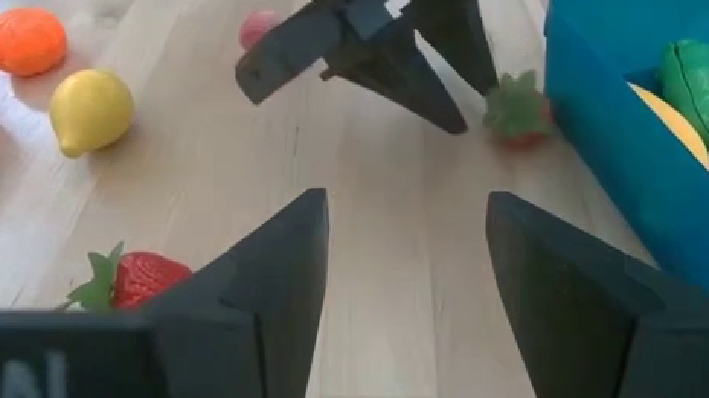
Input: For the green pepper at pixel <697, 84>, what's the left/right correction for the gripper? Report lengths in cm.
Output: right by 16.8
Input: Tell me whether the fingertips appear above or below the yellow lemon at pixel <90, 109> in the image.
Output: Below
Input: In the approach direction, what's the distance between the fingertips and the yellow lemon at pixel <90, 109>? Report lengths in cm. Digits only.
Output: 17.2
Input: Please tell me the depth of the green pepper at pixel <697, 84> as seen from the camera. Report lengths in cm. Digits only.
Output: 26.0
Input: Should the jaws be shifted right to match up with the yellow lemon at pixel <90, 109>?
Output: No
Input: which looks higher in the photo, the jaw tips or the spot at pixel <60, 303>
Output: The jaw tips
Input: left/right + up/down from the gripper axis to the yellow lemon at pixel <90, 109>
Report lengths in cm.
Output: left by 16.3 / down by 2.5
